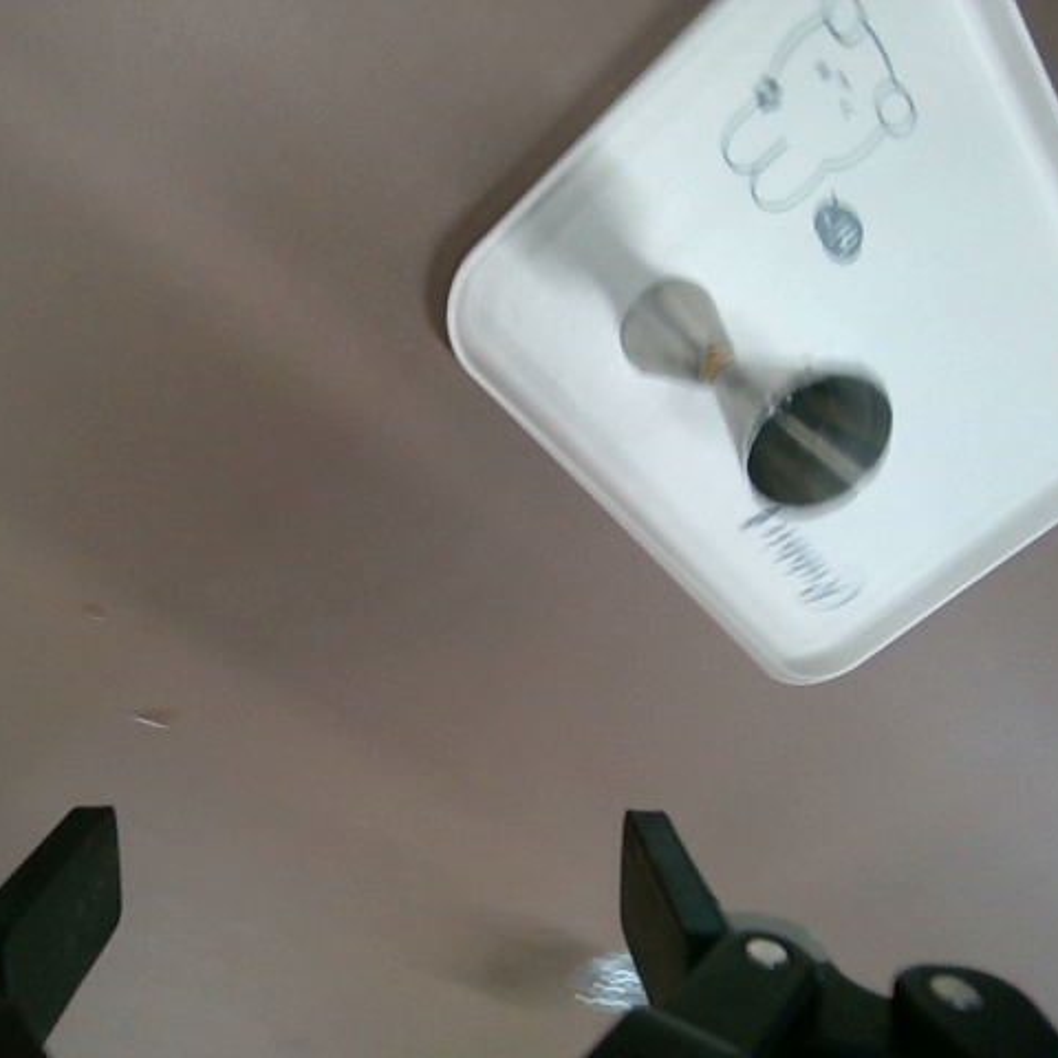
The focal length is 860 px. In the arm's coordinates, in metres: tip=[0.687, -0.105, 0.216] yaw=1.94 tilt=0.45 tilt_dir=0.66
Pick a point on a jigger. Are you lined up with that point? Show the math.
Jigger: pixel (810, 430)
Going straight down, the gripper lands at: (320, 429)
Gap right in the picture ≈ 0.144 m
Gap up in the picture ≈ 0.036 m
Picture right, in the arm's axes = (cos(yaw), sin(yaw)) = (cos(1.94), sin(1.94)) = (-0.361, 0.933)
Picture up, in the arm's axes = (-sin(yaw), cos(yaw)) = (-0.933, -0.361)
Move = gap right × picture right + gap up × picture up = 0.144 × (-0.361, 0.933) + 0.036 × (-0.933, -0.361) = (-0.086, 0.121) m
New position = tip + move = (0.687, -0.105) + (-0.086, 0.121) = (0.601, 0.016) m
Length of the move = √((-0.086)² + 0.121²) = 0.148 m
Lined up (within 0.02 m)? 0.148 ≥ 0.02, so no
